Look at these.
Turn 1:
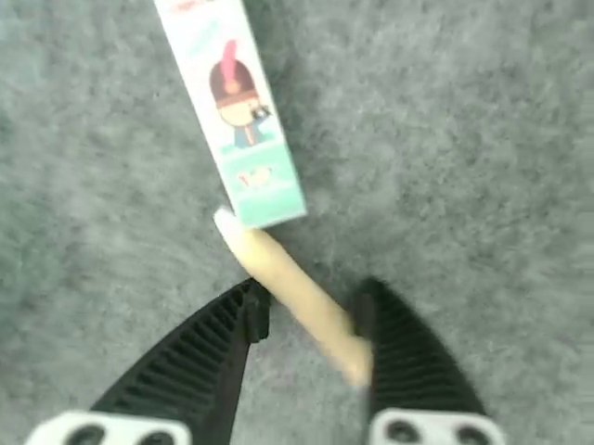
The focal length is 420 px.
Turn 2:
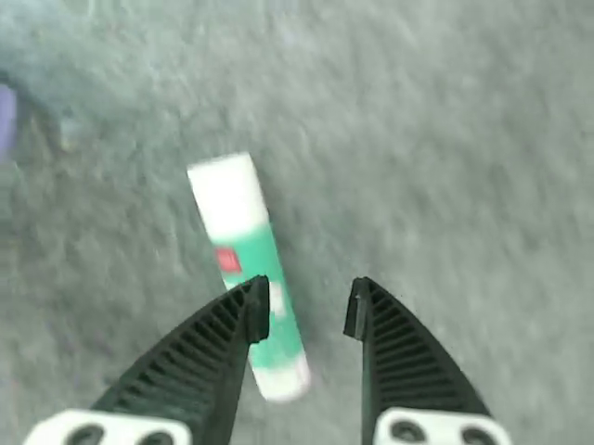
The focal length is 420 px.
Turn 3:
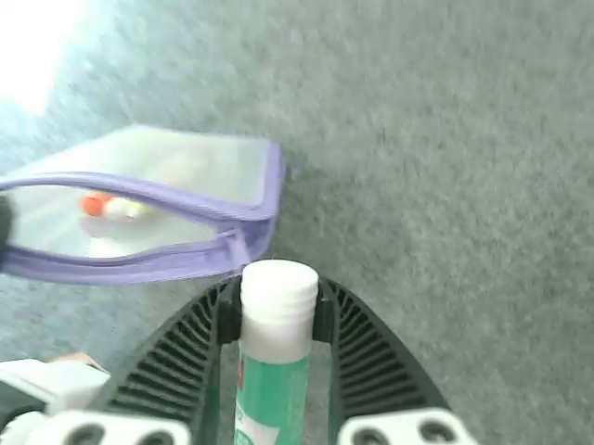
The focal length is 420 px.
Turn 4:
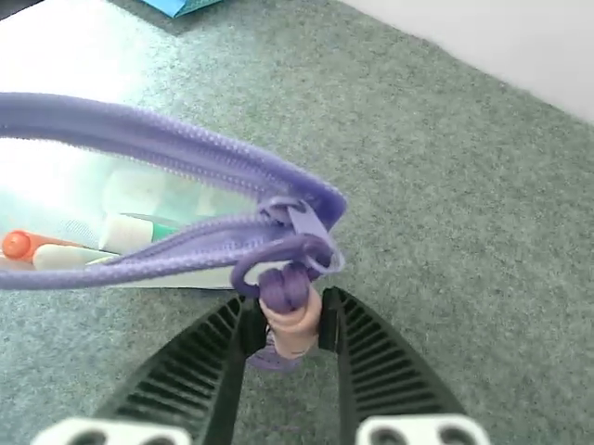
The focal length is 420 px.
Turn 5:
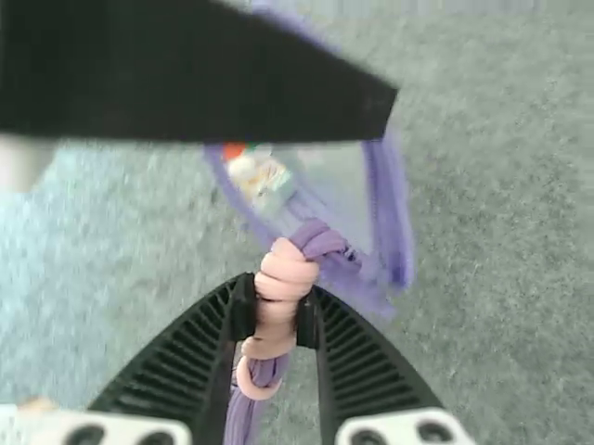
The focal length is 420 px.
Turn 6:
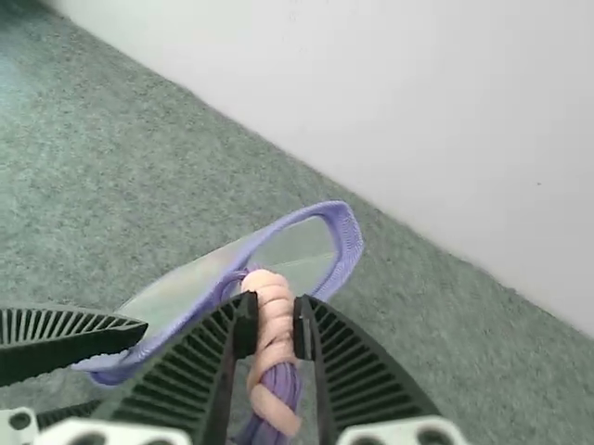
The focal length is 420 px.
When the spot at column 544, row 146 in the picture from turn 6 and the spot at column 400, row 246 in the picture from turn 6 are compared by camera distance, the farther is the spot at column 400, row 246 in the picture from turn 6.
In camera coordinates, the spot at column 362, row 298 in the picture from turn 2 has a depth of 4.7 inches.
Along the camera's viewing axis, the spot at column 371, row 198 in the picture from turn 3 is 13.5 inches out.
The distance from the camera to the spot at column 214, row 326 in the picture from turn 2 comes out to 4.3 inches.
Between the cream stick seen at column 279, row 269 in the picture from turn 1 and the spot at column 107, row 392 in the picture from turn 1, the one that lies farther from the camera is the cream stick seen at column 279, row 269 in the picture from turn 1.
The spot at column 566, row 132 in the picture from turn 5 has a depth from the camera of 12.7 inches.
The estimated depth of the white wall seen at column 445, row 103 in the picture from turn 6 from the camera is 15.0 inches.
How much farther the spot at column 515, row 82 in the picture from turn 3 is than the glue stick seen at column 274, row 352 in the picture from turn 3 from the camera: 9.0 inches.
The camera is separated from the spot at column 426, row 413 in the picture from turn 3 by 3.1 inches.
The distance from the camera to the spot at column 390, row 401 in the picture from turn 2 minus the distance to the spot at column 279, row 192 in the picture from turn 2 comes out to -2.2 inches.
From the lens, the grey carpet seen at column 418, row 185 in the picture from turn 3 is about 13.4 inches away.
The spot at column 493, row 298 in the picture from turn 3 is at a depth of 12.5 inches.
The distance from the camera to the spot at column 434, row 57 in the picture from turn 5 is 14.3 inches.
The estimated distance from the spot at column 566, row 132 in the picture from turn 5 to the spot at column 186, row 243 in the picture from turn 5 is 12.1 inches.
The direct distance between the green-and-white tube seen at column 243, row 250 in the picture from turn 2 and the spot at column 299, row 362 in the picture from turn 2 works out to 1.8 inches.
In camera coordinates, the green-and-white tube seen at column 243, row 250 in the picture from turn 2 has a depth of 5.2 inches.
